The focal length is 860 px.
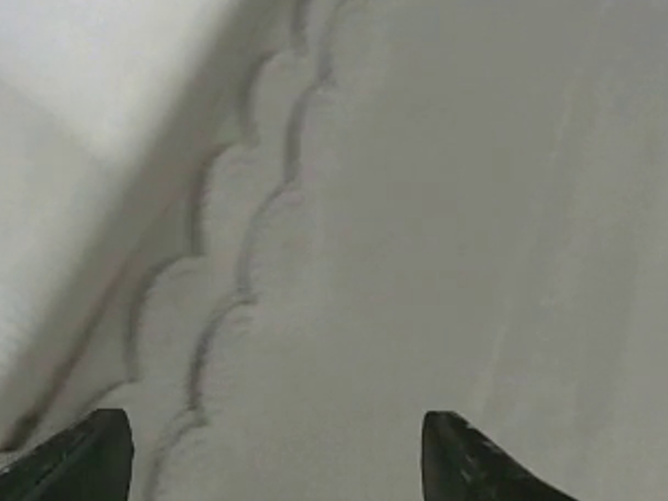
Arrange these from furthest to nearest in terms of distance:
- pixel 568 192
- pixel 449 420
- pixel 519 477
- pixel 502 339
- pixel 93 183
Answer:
pixel 568 192 → pixel 502 339 → pixel 93 183 → pixel 449 420 → pixel 519 477

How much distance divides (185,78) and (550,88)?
14.4cm

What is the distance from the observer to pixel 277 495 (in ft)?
0.72

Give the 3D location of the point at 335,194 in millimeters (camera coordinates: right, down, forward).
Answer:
(0, -16, 248)

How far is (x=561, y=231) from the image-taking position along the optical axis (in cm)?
31.0

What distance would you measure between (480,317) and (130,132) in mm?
125

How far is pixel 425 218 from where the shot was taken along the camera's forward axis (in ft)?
0.89

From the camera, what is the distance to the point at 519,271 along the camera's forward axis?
0.29 m

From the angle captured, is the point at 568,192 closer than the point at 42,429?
No

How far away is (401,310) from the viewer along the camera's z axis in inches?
10.16

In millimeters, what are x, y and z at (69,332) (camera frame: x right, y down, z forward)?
(-63, 20, 202)

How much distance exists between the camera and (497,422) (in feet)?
0.90

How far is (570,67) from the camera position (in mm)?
326

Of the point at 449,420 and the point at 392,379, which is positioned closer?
the point at 449,420

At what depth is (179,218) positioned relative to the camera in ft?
0.71

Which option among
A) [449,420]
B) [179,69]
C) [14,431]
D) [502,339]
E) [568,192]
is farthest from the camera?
[568,192]

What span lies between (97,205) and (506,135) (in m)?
0.15

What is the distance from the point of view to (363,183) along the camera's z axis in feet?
0.84

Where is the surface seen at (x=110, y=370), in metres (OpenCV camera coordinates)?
(-0.053, 0.029, 0.203)

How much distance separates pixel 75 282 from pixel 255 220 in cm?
5.0

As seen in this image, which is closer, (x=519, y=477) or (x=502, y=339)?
(x=519, y=477)

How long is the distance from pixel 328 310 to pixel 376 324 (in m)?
0.02

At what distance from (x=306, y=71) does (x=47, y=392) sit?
113 millimetres
